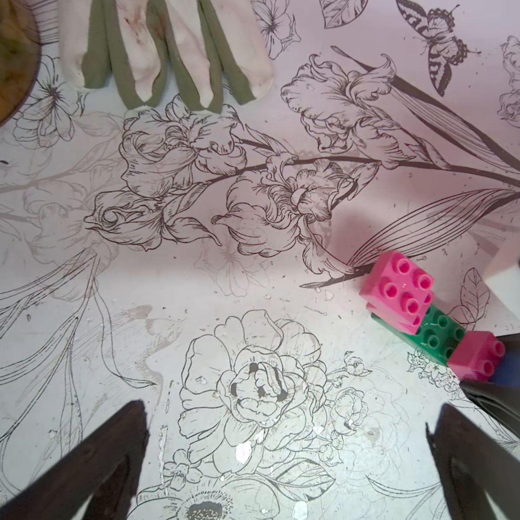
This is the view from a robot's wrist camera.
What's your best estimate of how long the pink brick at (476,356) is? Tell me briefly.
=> Judging from the image, the pink brick at (476,356) is about 4 centimetres long.
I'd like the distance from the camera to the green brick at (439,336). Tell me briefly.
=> The camera is separated from the green brick at (439,336) by 21 centimetres.
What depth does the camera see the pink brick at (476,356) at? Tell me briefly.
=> Along the camera's viewing axis, the pink brick at (476,356) is 19 centimetres out.
